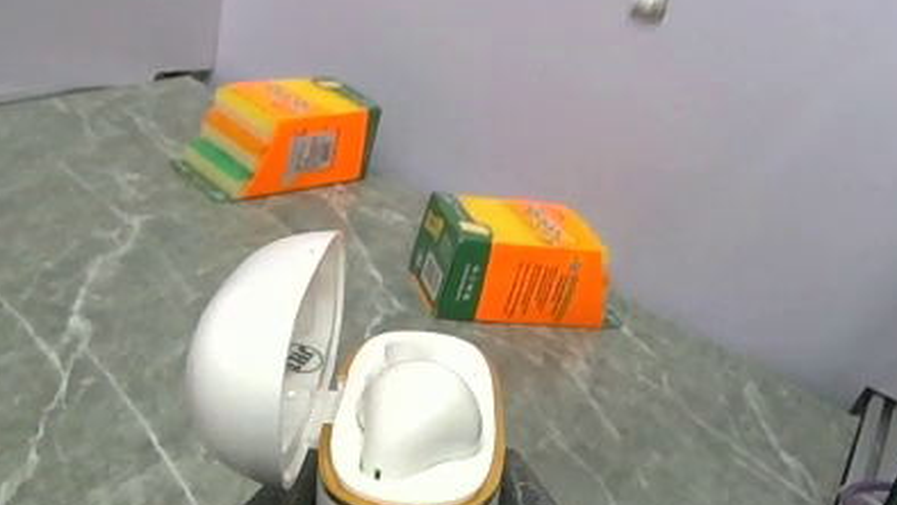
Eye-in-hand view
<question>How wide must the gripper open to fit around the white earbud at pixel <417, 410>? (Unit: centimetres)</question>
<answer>1.5 centimetres</answer>
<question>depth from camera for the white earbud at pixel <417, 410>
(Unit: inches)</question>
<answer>4.2 inches</answer>
